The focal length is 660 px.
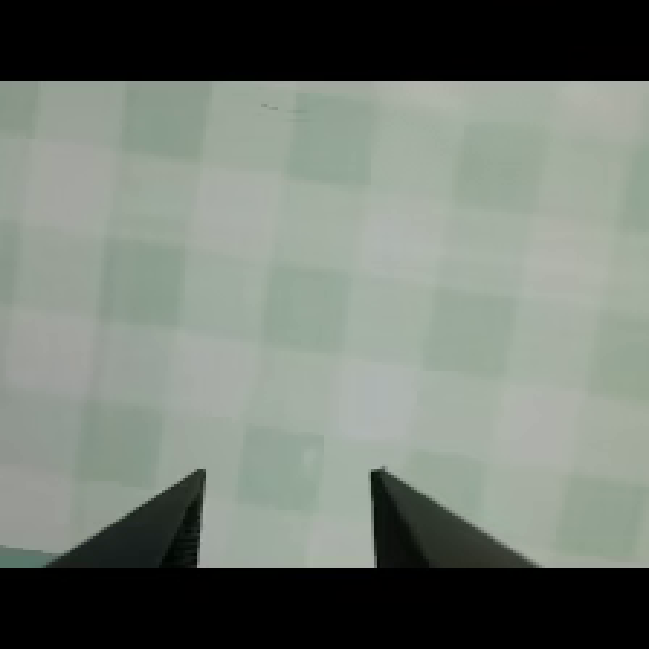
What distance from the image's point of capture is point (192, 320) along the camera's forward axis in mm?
327

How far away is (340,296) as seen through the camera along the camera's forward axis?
32.6 centimetres

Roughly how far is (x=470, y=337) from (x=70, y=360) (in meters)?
0.20

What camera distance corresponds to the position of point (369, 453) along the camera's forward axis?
33.3 cm

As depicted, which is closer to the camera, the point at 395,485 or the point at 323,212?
the point at 395,485

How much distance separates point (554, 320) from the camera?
1.072ft

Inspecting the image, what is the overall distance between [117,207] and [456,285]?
0.558ft

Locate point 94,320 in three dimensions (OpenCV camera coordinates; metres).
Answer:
(-0.093, -0.020, 0.328)

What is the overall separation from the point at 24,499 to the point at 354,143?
241 millimetres

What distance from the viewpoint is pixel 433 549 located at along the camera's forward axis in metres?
0.14

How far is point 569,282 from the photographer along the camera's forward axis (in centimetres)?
32.6

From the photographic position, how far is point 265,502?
33.4 centimetres

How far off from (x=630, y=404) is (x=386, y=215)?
0.501 ft

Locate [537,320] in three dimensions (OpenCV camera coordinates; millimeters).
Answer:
(126, -20, 327)

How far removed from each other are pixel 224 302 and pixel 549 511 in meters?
0.19

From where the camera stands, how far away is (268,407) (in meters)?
0.33

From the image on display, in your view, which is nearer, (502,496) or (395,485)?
(395,485)

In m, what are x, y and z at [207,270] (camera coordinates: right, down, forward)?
(-0.037, -0.044, 0.325)

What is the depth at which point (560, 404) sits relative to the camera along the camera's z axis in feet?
1.08

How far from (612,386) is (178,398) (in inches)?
8.48
